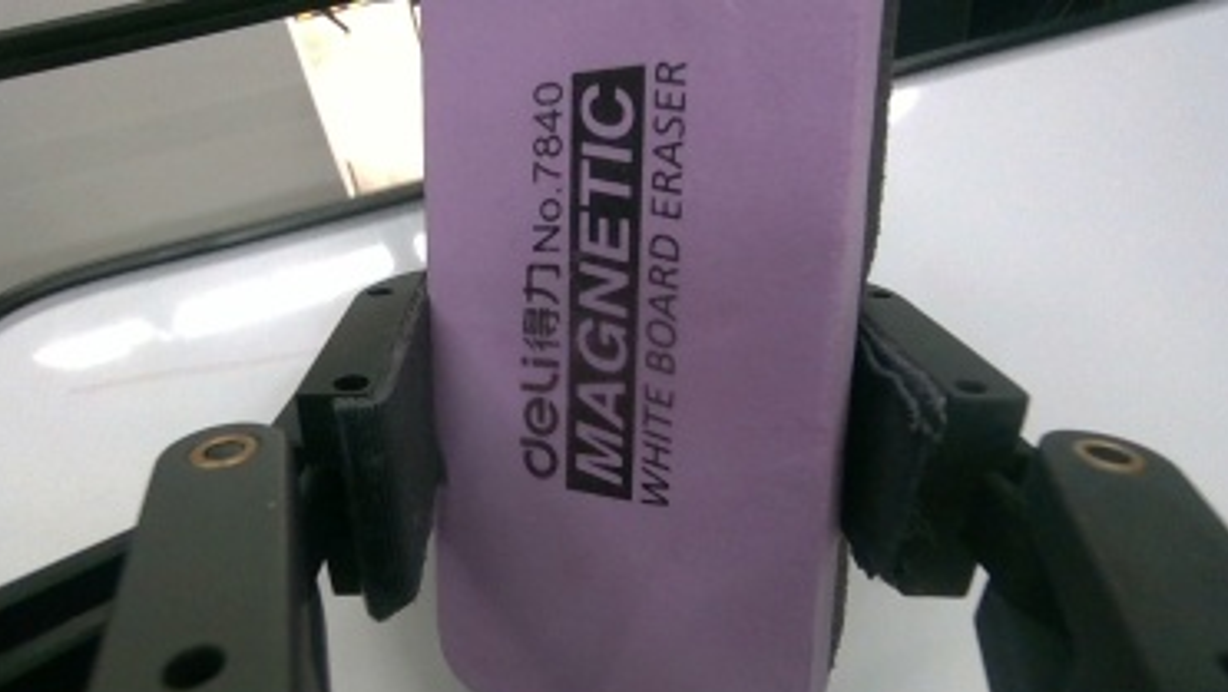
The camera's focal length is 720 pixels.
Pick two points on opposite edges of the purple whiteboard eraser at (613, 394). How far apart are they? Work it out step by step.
Actual size ≈ 5.3 cm
Edge pixels: (438, 394), (845, 394)
Size in the image = 845 - 438 = 407 px
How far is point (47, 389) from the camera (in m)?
0.11
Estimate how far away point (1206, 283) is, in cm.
13.8
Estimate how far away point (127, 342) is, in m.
0.11
